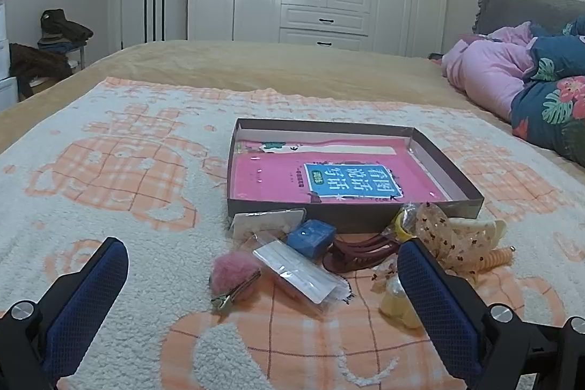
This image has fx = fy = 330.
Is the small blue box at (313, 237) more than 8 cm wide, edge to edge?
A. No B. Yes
A. No

